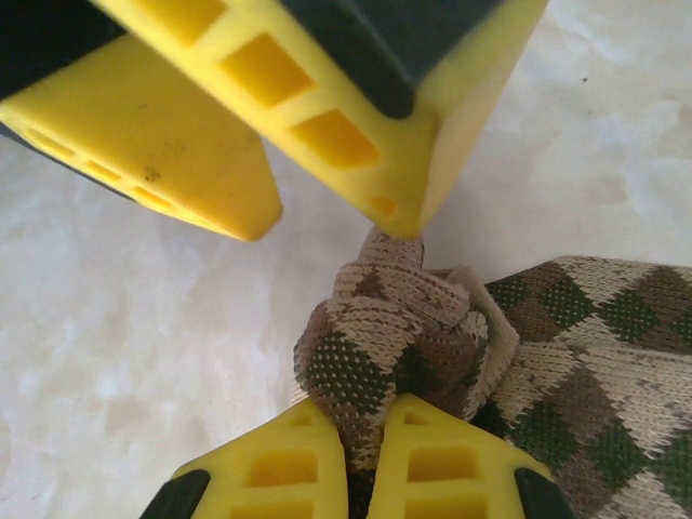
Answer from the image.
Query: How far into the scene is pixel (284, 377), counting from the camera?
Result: Roughly 5.2 inches
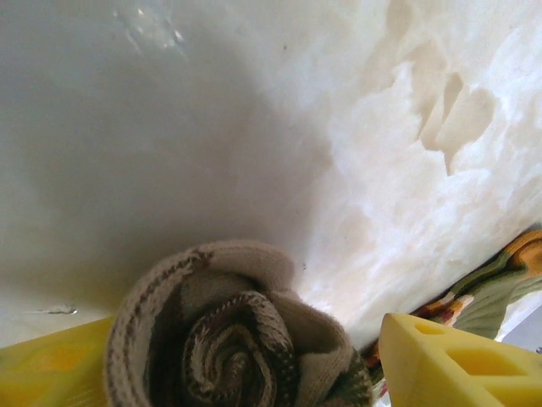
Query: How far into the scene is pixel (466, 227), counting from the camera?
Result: Roughly 6.7 inches
